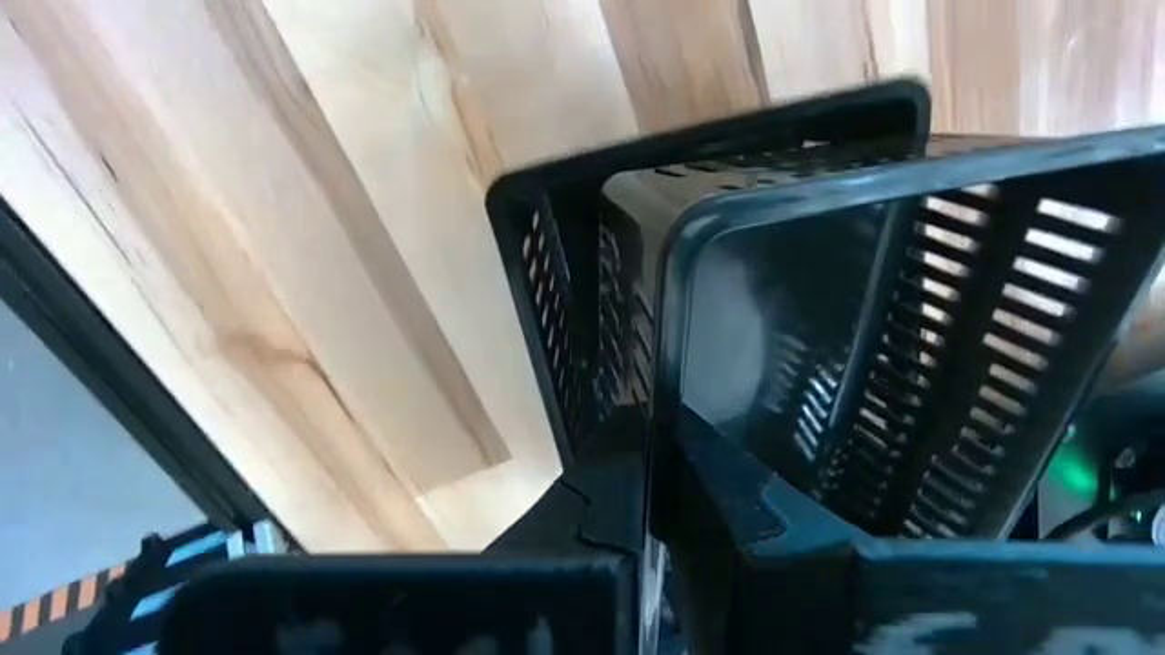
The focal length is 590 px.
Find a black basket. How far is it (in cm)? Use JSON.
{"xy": [903, 273], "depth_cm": 16.9}
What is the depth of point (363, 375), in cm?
21.2
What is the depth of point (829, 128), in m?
0.188
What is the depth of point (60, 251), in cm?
17.7
